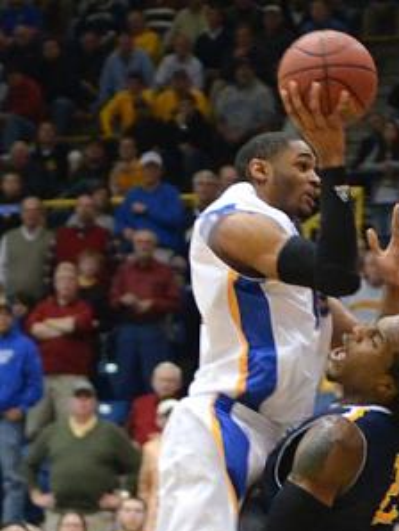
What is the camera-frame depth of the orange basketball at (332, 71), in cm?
644.1
